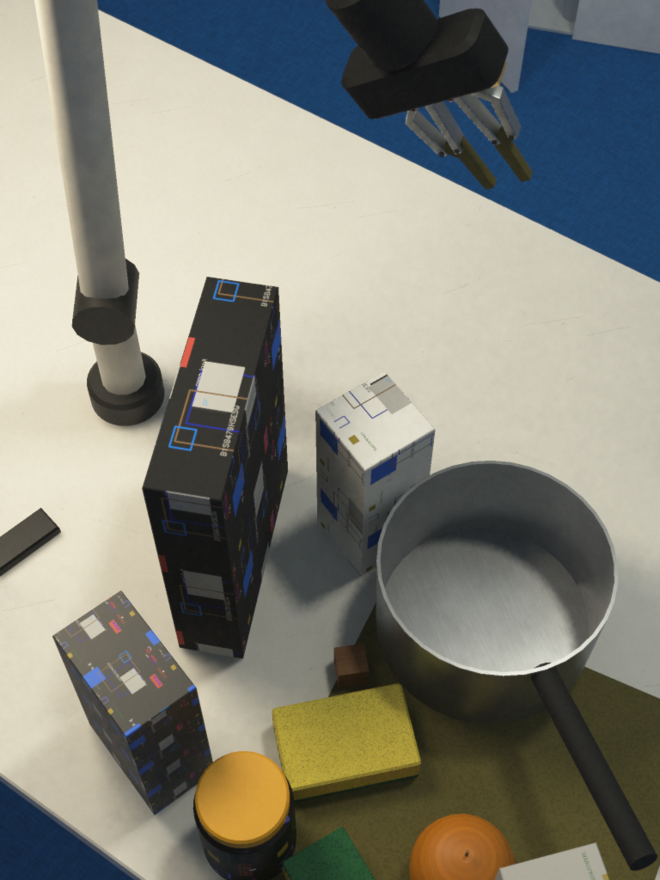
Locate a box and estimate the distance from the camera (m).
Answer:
(137,700), 0.961 m

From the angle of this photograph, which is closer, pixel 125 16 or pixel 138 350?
pixel 138 350

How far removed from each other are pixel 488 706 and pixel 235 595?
0.23m

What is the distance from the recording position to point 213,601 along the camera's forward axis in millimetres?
1087

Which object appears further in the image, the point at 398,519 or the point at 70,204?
the point at 398,519

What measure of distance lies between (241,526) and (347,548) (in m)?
0.18

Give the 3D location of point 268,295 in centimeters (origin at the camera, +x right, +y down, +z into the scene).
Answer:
(-4.8, -11.4, 104.3)

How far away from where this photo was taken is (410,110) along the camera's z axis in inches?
40.48

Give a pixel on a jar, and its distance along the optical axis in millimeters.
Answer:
(245, 816), 986 millimeters

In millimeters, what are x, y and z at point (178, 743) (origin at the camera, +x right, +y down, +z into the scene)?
(-117, 234, 1022)

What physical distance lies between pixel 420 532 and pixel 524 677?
0.20 m

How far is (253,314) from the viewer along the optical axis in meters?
1.03

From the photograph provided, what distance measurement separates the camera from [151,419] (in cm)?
131.6

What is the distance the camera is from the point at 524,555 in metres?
1.23

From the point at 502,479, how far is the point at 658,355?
0.954 feet

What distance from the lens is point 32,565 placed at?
1229mm

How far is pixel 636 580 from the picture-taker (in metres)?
1.22

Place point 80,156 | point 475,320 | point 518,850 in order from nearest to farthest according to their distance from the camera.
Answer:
point 80,156, point 518,850, point 475,320

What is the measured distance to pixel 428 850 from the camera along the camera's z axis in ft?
3.34
